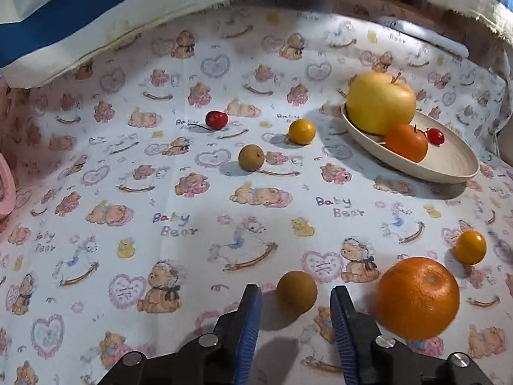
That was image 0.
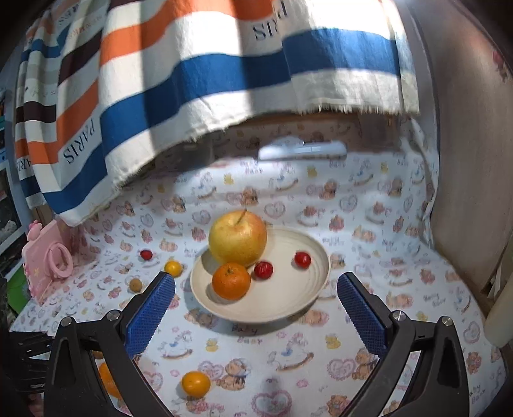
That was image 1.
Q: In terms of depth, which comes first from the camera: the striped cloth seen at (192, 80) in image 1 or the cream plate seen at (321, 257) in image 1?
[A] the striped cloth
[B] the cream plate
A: A
